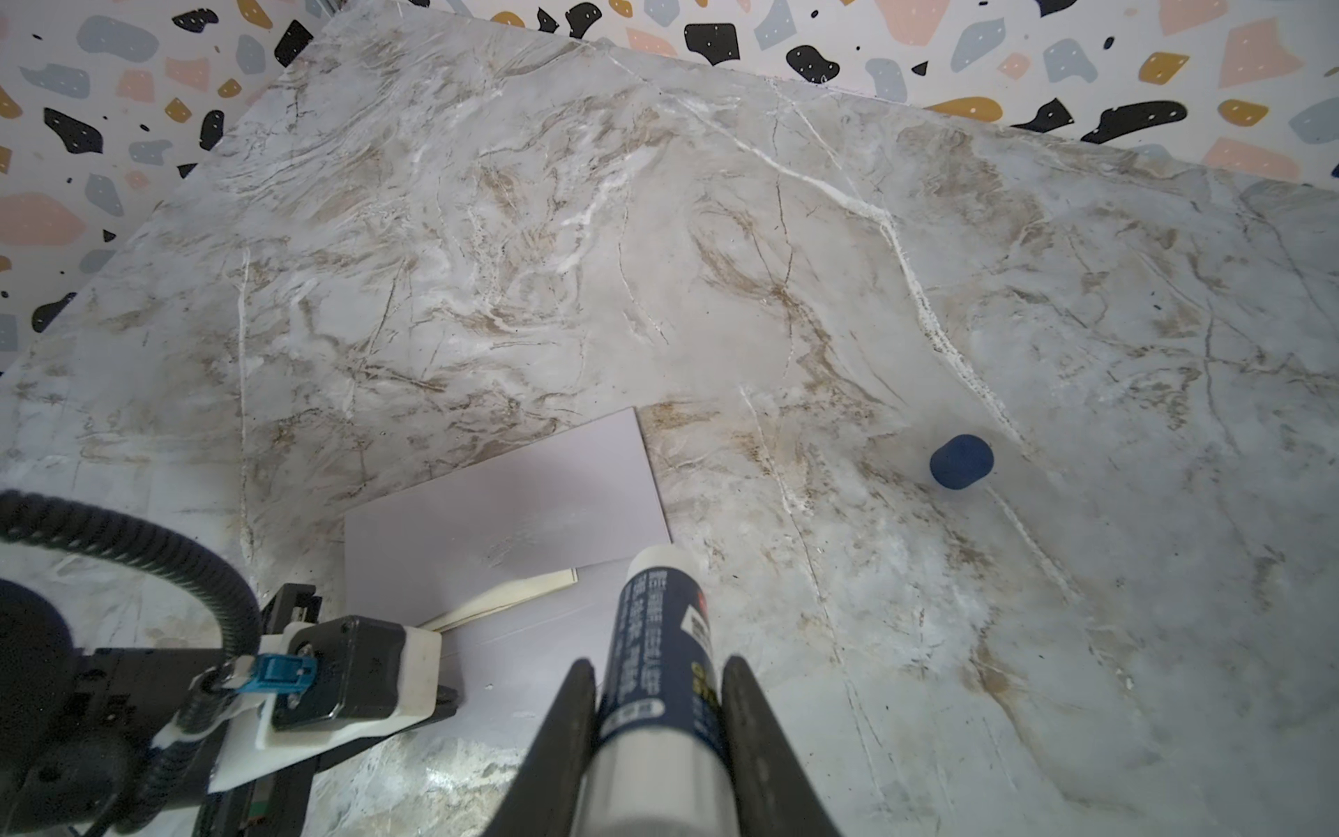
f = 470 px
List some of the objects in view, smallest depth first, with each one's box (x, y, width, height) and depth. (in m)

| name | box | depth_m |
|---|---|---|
| blue cylinder | [930, 435, 64, 55] | 0.267 |
| light purple square board | [345, 409, 325, 338] | 0.318 |

